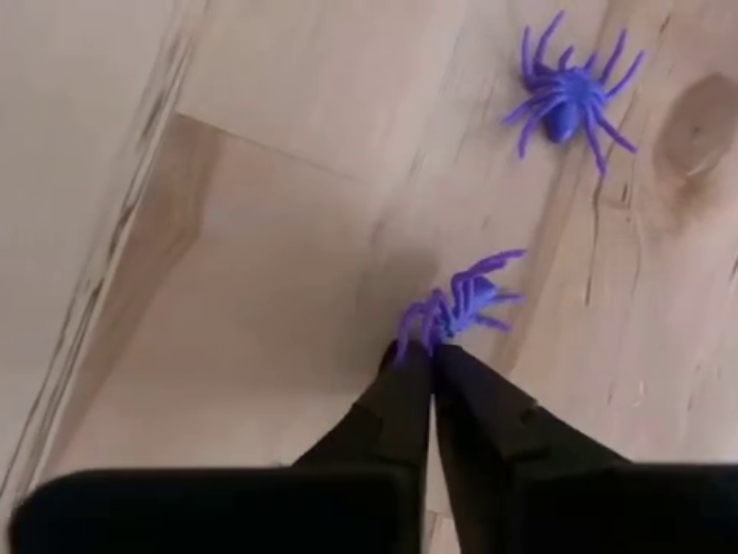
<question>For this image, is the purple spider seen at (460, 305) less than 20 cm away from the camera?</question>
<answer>Yes.</answer>
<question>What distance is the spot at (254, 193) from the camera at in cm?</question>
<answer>9.8</answer>
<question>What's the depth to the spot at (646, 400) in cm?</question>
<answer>10.3</answer>
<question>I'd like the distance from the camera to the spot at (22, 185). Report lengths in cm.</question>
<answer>9.6</answer>
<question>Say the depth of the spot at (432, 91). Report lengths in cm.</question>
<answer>9.9</answer>
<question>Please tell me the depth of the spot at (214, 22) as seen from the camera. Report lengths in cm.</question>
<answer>9.6</answer>
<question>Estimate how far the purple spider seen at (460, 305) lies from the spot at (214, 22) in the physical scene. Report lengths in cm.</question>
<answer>7.3</answer>
